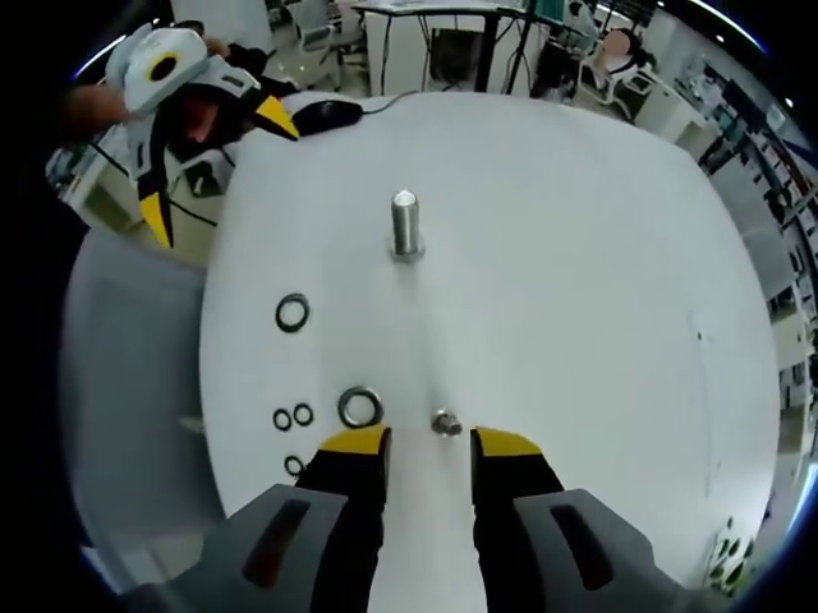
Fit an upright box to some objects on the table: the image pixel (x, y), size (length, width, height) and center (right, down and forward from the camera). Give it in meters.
silver metal bolt: [408, 245]; [0.024, 0.020, 0.068]; [0.000, -0.058, 0.207] m

